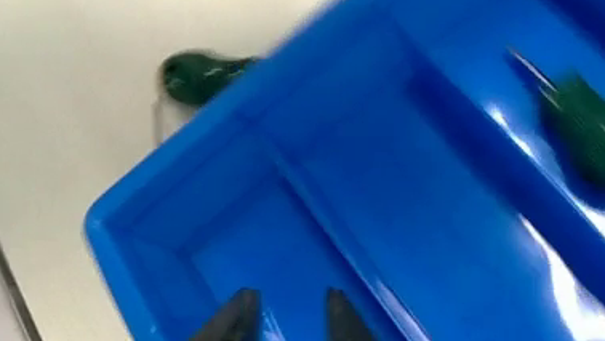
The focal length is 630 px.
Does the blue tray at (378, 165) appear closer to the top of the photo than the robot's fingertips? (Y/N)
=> Y
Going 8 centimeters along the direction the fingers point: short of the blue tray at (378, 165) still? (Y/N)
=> Y
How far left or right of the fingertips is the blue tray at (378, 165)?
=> 3.8 centimeters right
